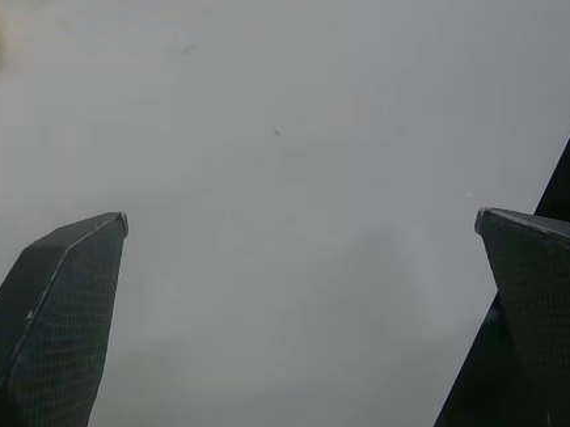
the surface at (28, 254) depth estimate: 7.0 centimeters
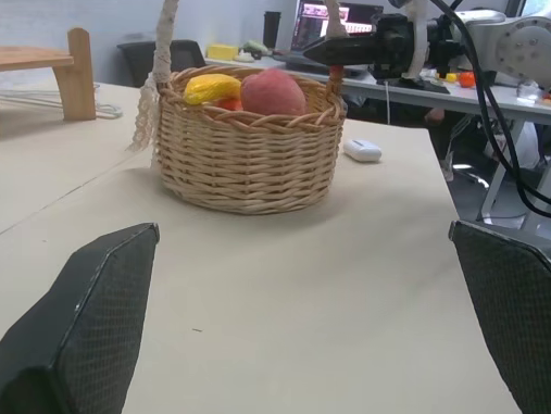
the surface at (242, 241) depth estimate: 35.8 centimeters
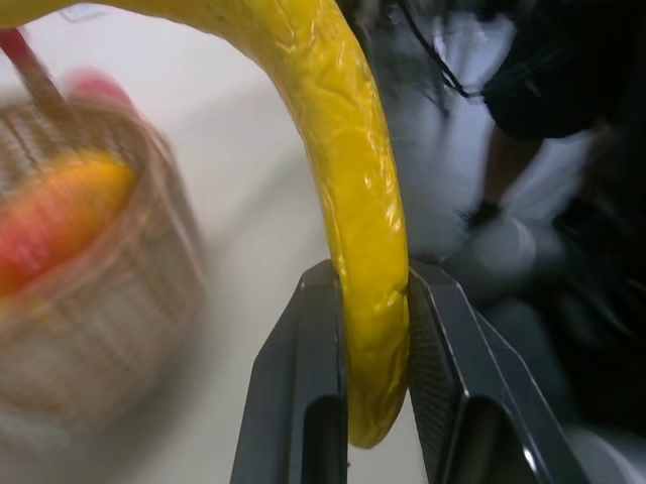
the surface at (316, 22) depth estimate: 8.5 centimeters
